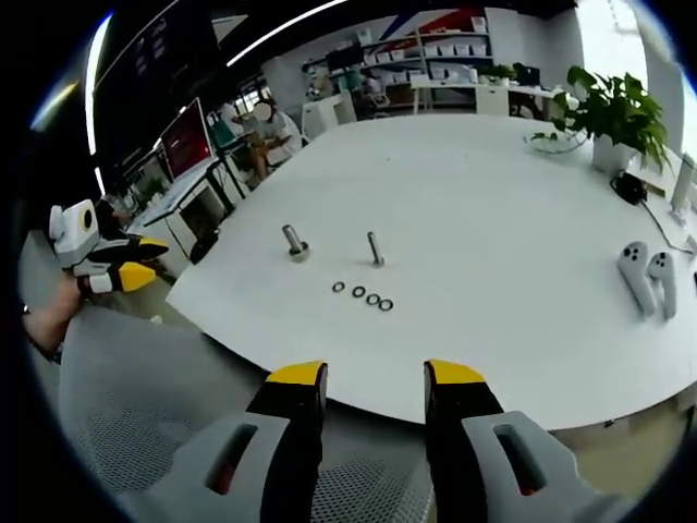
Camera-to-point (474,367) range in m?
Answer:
Roughly 0.211 metres.
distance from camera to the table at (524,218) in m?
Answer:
I'd estimate 0.336 metres.
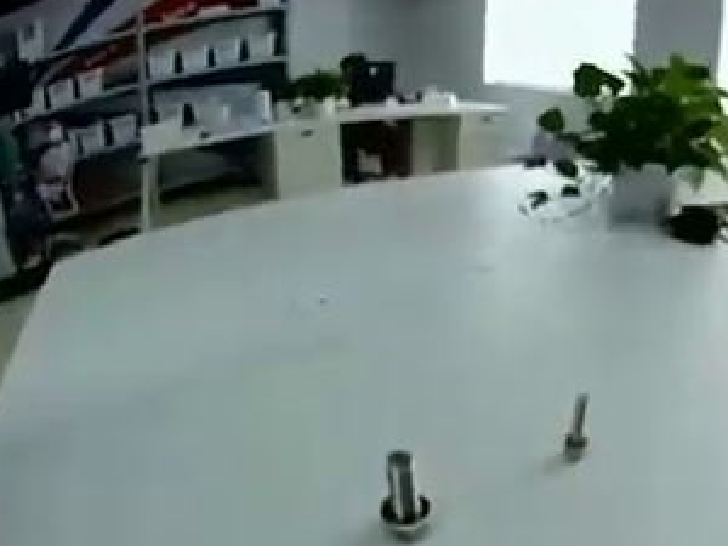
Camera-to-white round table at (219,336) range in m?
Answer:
Roughly 0.637 metres.
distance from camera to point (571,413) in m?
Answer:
I'd estimate 0.433 metres.
